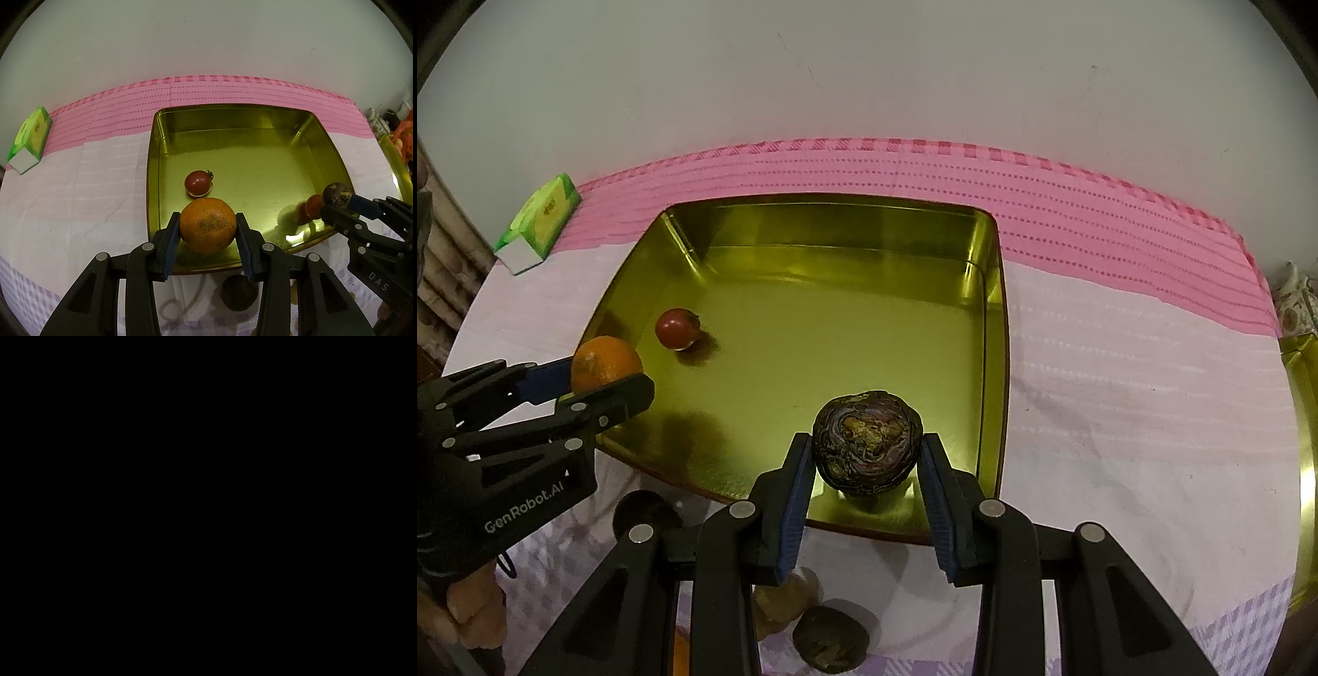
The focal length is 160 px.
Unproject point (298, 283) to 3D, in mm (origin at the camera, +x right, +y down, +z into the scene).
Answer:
(50, 59, 60)

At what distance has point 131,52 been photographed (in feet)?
0.723

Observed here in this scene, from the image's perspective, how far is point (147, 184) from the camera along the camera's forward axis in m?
0.128

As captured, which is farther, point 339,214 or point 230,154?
point 230,154

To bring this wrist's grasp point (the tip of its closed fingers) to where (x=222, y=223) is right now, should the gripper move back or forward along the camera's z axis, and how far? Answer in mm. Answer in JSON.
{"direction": "back", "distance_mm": 33}

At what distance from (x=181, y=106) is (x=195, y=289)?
0.205 m

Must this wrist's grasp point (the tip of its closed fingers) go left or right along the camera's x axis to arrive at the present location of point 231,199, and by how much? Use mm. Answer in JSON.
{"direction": "right", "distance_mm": 28}

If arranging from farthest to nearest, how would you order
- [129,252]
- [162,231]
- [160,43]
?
[160,43] → [129,252] → [162,231]

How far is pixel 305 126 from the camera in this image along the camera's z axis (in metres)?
0.216

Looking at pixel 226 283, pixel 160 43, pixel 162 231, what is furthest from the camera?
pixel 160 43

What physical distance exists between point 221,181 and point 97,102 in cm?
31.0

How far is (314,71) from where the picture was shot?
0.910 feet

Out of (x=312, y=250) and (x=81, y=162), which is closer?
(x=312, y=250)

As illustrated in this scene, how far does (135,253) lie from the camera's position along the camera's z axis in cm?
6.8

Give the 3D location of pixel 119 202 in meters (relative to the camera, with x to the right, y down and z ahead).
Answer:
(-0.105, 0.034, 0.169)

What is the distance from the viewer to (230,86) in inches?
11.17

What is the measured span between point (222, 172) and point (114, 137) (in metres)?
0.175

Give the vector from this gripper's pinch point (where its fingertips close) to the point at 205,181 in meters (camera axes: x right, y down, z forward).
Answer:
(-0.001, -0.027, 0.032)

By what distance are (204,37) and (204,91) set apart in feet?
0.384

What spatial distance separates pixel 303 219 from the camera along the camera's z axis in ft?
0.554

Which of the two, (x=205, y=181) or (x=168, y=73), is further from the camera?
(x=168, y=73)

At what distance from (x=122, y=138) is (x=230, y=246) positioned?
0.210m

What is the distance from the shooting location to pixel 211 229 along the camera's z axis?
95mm

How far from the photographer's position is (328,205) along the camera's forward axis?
0.117 metres

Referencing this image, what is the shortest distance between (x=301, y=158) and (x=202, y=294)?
0.741 feet

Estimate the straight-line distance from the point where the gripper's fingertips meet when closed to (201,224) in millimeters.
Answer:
35

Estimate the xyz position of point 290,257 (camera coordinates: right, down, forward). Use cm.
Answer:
(4.6, 4.6, 7.0)
